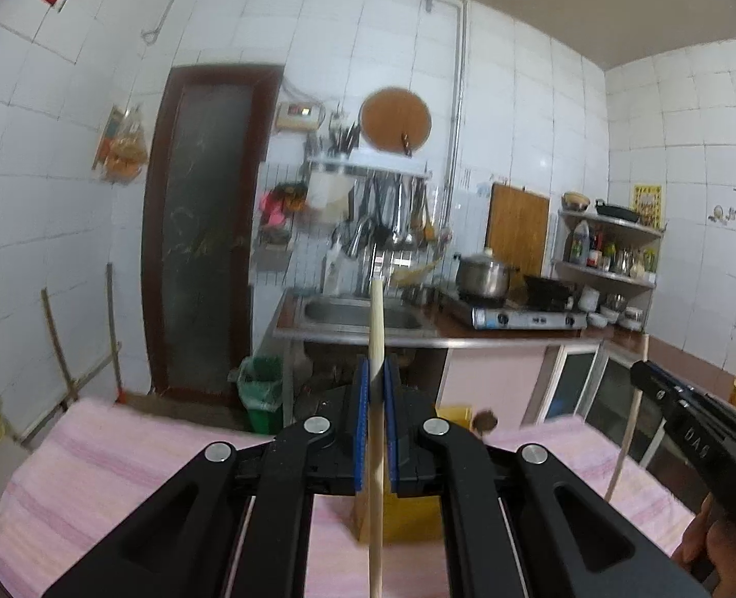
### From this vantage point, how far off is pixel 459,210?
159 centimetres

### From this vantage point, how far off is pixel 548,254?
175 centimetres

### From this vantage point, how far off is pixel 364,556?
28 centimetres

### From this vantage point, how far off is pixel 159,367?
153 centimetres

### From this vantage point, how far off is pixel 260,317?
155 centimetres

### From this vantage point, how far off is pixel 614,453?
43 centimetres

